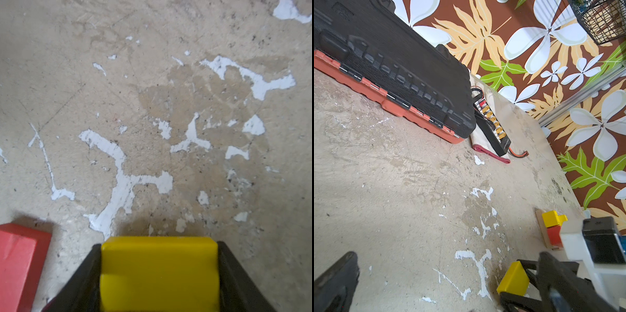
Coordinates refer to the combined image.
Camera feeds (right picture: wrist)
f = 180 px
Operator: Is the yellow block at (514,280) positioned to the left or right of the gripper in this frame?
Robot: That's right.
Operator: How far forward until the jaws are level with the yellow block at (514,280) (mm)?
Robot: Estimated 86 millimetres.
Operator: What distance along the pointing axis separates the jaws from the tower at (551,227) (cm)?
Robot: Still 22.0 centimetres.
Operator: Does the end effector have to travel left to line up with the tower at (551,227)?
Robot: No.
